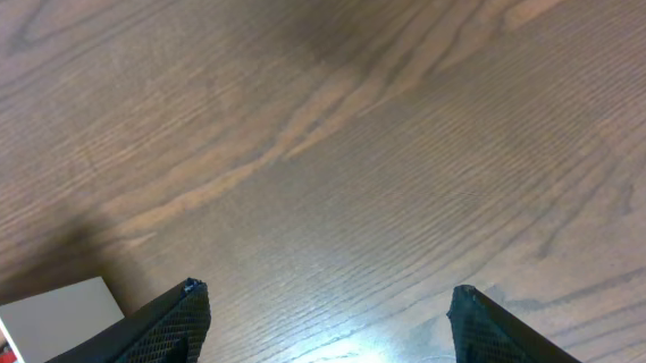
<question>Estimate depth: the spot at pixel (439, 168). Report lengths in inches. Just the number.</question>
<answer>12.4</answer>
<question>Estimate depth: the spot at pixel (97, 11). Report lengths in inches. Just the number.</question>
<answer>14.4</answer>
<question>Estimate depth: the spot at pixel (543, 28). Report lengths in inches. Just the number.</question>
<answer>12.2</answer>
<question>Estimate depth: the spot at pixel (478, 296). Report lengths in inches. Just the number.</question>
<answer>3.5</answer>
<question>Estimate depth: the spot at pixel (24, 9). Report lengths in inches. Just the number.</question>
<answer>14.8</answer>
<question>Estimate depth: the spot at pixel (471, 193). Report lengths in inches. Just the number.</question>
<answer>12.2</answer>
